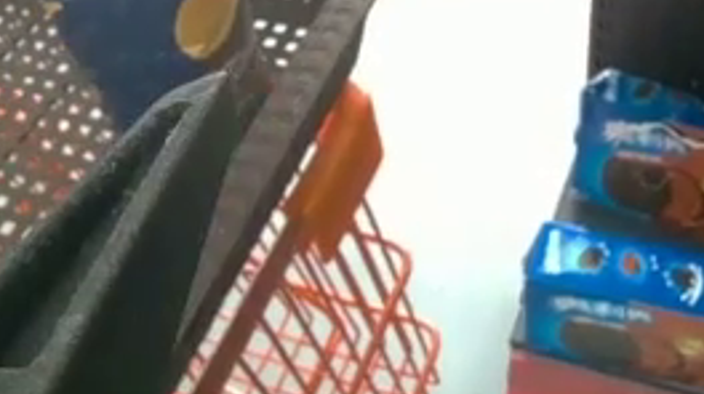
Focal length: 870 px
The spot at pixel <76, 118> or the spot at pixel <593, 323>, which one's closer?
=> The spot at pixel <76, 118>.
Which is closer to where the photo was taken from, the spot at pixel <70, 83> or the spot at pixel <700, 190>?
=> The spot at pixel <70, 83>.
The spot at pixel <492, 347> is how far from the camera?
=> 1148 millimeters.
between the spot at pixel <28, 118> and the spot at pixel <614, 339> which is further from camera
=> The spot at pixel <614, 339>.
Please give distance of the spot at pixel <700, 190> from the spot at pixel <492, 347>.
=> 585 millimeters.
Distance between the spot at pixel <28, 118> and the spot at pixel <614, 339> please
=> 368 millimeters.
